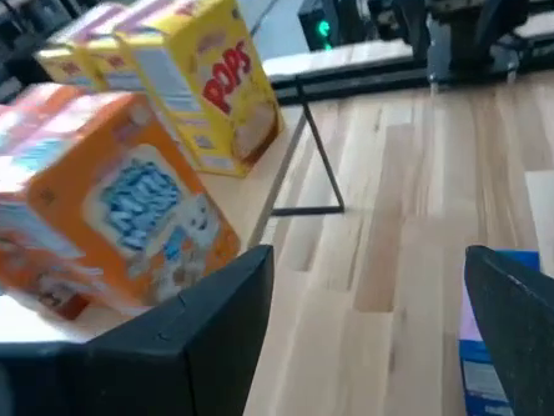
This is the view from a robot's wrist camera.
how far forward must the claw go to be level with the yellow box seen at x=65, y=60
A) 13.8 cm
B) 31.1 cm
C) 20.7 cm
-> C
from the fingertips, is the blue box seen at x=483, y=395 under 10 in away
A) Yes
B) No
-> A
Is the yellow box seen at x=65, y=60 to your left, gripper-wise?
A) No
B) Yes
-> B
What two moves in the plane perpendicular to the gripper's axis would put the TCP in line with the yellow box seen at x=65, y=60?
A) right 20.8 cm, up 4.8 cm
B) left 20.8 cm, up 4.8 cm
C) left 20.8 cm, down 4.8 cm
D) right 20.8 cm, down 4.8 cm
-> B
